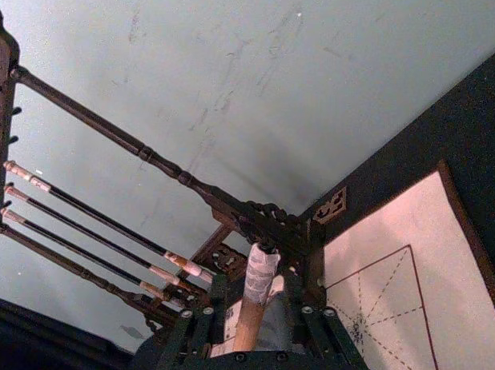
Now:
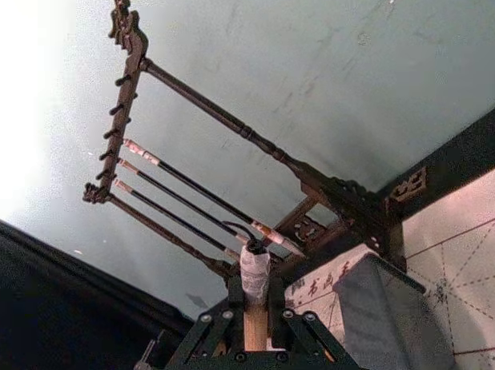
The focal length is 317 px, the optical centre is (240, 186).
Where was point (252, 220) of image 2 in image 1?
[165, 251]
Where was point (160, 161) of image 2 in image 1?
[51, 188]
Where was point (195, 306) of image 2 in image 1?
[131, 337]
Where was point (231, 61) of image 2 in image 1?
[139, 74]
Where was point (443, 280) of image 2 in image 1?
[359, 316]
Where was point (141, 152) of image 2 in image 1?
[27, 176]
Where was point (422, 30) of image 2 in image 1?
[332, 46]
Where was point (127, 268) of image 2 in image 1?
[50, 301]
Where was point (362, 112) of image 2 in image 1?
[281, 129]
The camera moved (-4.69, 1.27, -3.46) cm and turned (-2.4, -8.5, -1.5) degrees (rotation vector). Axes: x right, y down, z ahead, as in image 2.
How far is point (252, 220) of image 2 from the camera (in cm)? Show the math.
Match in image 1: (165, 251)
Lens distortion: small
Corrected for the turn = (165, 251) rotated by (2.4, 8.5, 1.5) degrees = (212, 235)
Parallax in x = 212 - 252 = -40 px
Pixels from centre = 212 - 240 = -28 px
Depth = (focal length * move right - pixels from centre * move ahead) / parallax = (317 * (-4.69) - (-28) * (-3.46)) / (-40) = (-1486.73 - 96.88) / (-40) = -1583.61 / (-40) = 39.6 cm
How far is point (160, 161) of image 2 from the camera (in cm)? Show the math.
Match in image 1: (51, 188)
Lens distortion: small
Corrected for the turn = (51, 188) rotated by (2.4, 8.5, 1.5) degrees = (110, 171)
Parallax in x = 110 - 160 = -50 px
Pixels from centre = 110 - 240 = -130 px
Depth = (focal length * move right - pixels from centre * move ahead) / parallax = (317 * (-4.69) - (-130) * (-3.46)) / (-50) = (-1486.73 - 449.8) / (-50) = -1936.53 / (-50) = 38.7 cm
